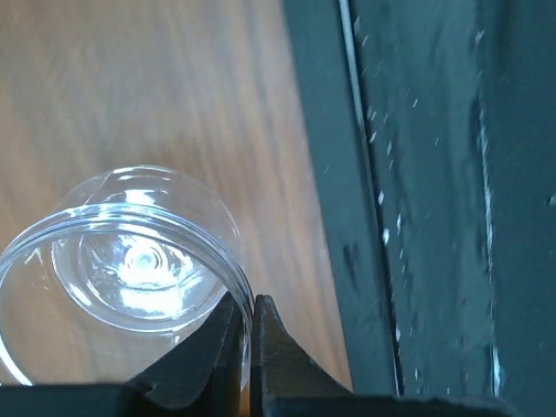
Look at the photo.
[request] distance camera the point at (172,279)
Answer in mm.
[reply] 183 mm
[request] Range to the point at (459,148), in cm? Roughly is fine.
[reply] 24 cm
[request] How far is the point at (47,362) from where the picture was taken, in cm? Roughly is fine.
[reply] 25 cm
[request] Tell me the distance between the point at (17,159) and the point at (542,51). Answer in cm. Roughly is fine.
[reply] 28 cm
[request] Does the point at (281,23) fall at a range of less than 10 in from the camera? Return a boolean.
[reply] True
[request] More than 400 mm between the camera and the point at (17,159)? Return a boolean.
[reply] False
